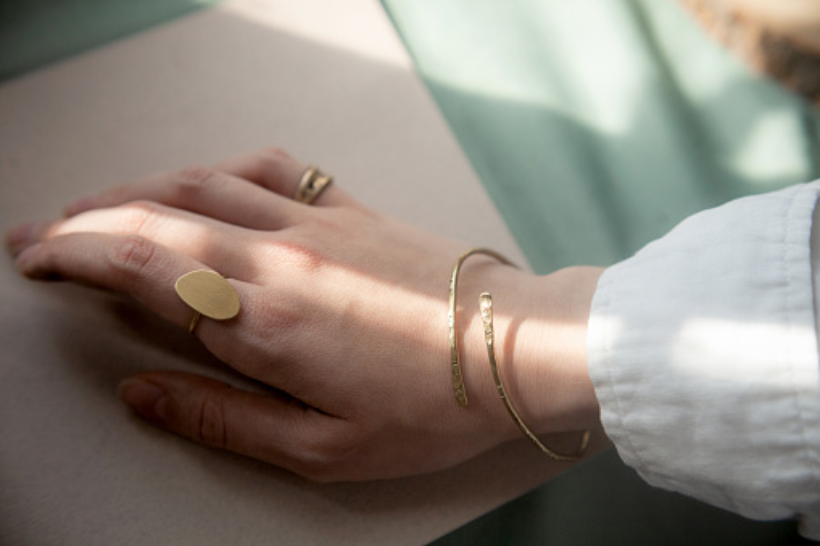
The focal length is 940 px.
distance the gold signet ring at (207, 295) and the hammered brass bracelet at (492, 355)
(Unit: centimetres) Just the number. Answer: 8.9
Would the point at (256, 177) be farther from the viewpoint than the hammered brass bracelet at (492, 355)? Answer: Yes.
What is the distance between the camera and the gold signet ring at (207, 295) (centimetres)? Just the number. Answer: 28.6
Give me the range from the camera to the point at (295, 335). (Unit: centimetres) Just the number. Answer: 28.8
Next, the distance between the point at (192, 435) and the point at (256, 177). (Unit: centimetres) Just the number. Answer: 9.5
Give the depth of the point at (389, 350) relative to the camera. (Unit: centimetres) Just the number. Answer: 29.1
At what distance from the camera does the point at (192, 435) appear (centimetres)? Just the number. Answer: 29.4
